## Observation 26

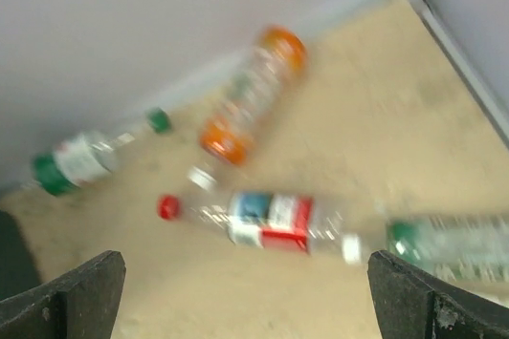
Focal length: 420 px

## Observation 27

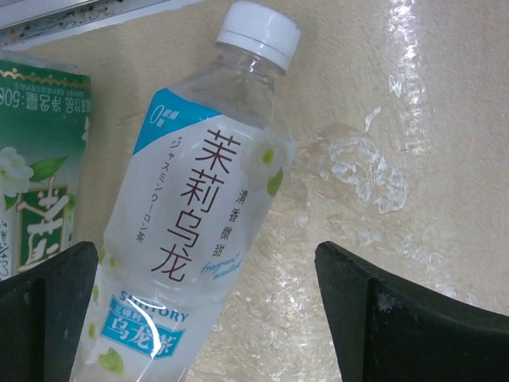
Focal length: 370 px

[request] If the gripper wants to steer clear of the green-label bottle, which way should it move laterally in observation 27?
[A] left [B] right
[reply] [B] right
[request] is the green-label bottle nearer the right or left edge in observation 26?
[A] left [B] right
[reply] [B] right
